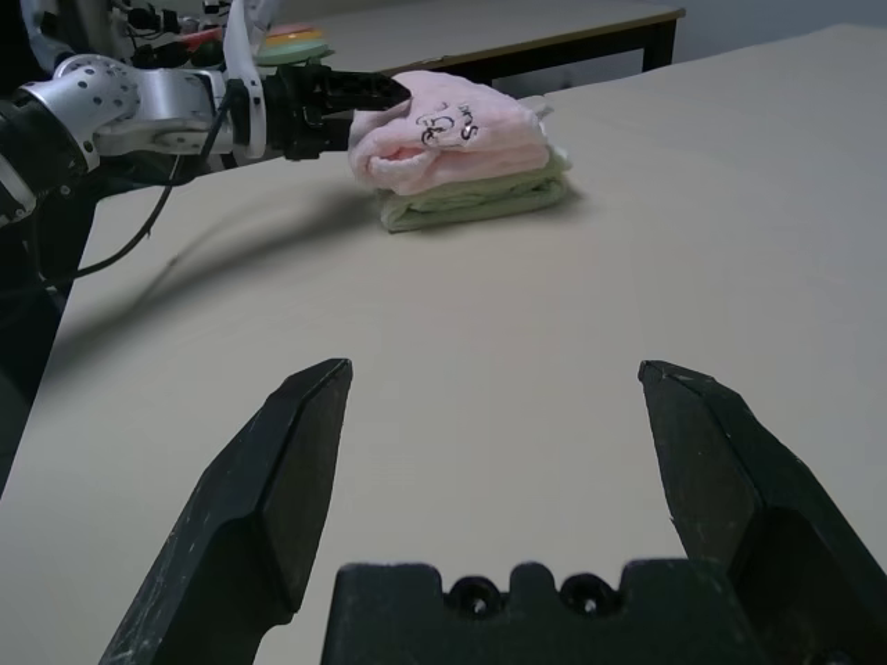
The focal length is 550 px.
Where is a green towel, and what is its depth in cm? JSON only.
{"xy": [521, 193], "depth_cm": 49.0}
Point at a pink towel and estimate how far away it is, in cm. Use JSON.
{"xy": [460, 130], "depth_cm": 43.0}
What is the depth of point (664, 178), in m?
0.524
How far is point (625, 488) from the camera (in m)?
0.249
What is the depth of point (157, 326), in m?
0.397
